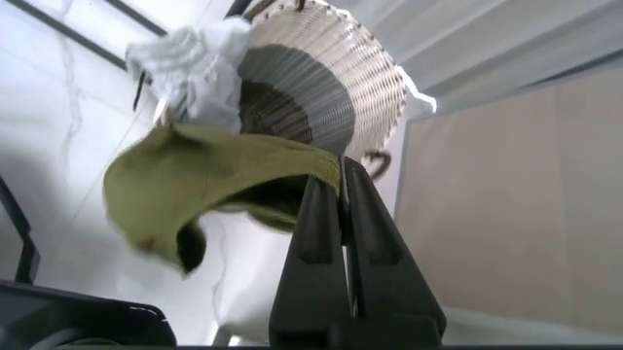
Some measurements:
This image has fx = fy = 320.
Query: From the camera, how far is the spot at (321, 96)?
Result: 833 mm
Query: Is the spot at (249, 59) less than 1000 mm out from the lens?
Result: yes
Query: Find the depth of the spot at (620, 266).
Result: 734 mm
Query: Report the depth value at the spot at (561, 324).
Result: 765 mm
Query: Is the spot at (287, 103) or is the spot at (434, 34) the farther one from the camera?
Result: the spot at (434, 34)
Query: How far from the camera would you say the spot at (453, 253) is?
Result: 1030 mm
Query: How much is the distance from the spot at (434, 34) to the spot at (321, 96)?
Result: 657 mm
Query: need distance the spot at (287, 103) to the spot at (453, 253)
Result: 720 mm
